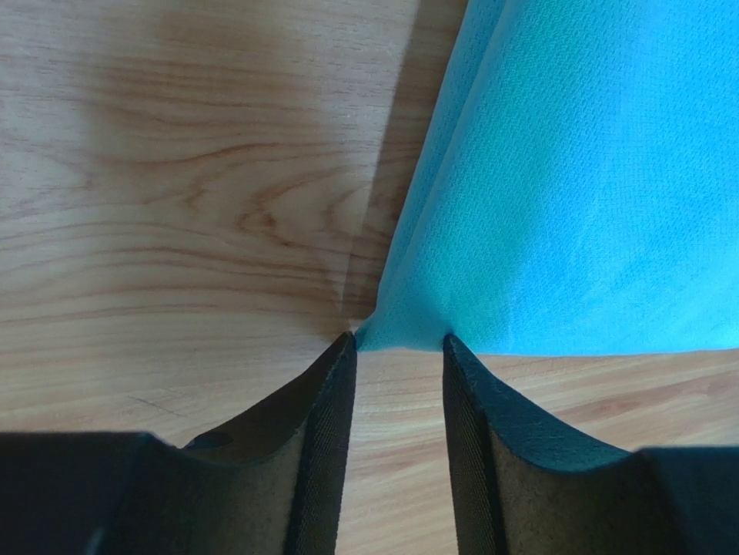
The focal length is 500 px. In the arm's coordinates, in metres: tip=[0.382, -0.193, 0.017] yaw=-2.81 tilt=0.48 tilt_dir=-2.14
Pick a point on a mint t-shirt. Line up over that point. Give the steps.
Mint t-shirt: at (642, 174)
Where the gripper would land: (396, 341)
Error right in the image ≈ 0.074 m
Error up in the image ≈ 0.044 m
Image right, in the arm's axes = (cos(yaw), sin(yaw)) = (cos(-2.81), sin(-2.81)) = (-0.946, -0.326)
Image up, in the arm's axes = (-sin(yaw), cos(yaw)) = (0.326, -0.946)
Move = error right * image right + error up * image up = 0.074 * (-0.946, -0.326) + 0.044 * (0.326, -0.946) = (-0.056, -0.066) m
Target = tip + move = (0.382, -0.193) + (-0.056, -0.066) = (0.326, -0.259) m
Distance to move = sqrt((-0.056)^2 + (-0.066)^2) = 0.087 m
Lined up before the move (within 0.02 m)? 0.087 >= 0.02, so no
